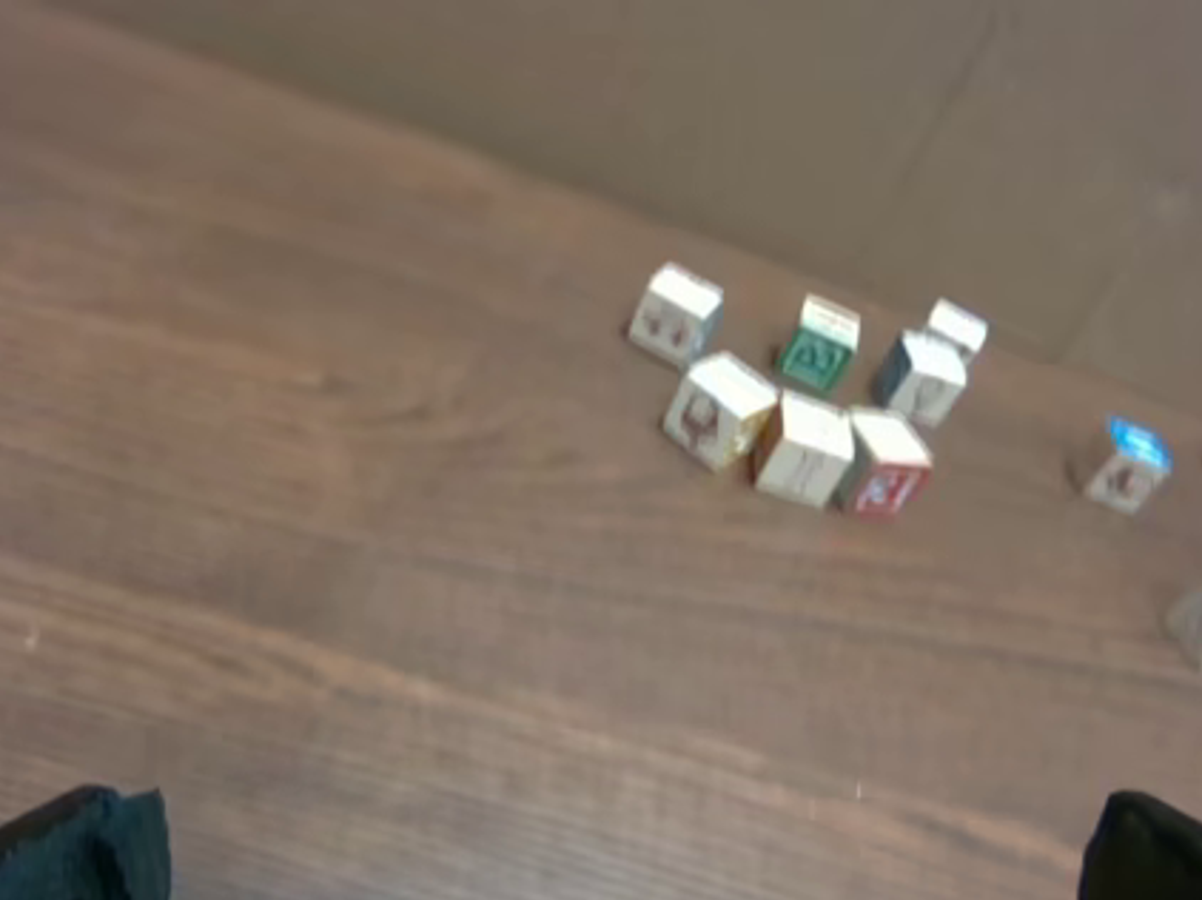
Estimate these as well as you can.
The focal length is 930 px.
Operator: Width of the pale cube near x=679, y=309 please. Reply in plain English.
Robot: I'd put it at 0.035 m.
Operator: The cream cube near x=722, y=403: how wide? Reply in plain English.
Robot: That'd be about 0.035 m.
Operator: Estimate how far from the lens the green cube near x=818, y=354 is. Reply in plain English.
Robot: The green cube near x=818, y=354 sits about 0.442 m away.
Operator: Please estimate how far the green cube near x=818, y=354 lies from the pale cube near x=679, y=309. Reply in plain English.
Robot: Around 0.079 m.
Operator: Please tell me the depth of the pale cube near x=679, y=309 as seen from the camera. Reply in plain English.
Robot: Somewhere near 0.408 m.
